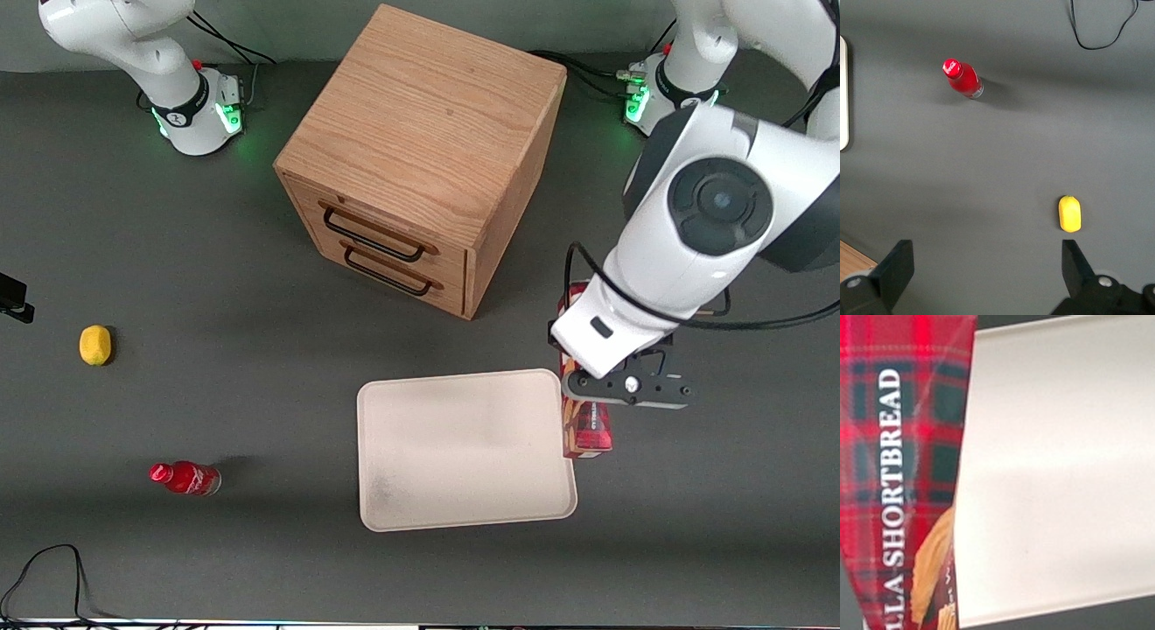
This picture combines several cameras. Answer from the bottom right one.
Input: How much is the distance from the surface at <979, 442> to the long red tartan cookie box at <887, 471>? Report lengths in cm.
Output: 38.0 cm
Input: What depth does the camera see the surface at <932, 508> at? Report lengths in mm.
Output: 118 mm
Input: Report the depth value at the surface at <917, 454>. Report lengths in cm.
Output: 11.8 cm
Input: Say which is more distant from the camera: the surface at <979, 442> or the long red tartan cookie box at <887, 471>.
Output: the surface at <979, 442>
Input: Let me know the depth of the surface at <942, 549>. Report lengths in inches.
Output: 4.8 in
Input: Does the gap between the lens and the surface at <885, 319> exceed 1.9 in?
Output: yes
